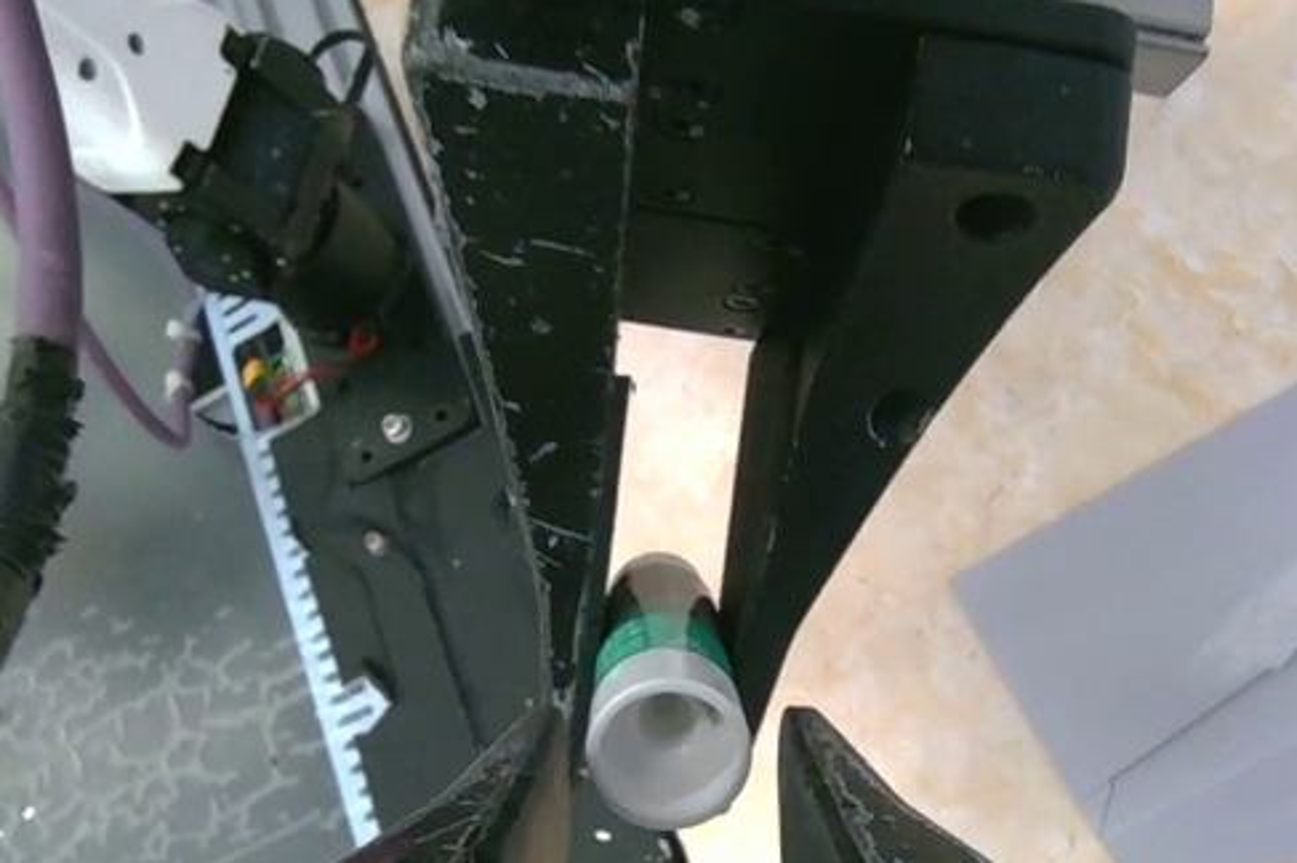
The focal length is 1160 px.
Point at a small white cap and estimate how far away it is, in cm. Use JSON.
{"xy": [667, 736], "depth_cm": 13.7}
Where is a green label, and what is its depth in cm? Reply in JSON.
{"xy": [651, 629], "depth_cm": 15.2}
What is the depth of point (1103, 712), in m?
0.421
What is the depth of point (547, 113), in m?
0.105
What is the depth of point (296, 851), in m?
0.496
